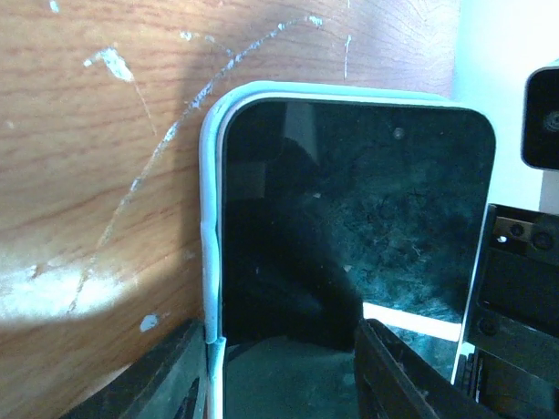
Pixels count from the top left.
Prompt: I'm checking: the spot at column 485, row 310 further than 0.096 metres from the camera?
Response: yes

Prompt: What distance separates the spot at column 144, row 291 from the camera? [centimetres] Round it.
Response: 8 centimetres

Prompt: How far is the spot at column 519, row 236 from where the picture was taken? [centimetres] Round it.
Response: 14 centimetres

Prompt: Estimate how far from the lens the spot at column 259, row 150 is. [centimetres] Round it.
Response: 9 centimetres

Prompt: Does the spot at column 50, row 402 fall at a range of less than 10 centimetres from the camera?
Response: yes

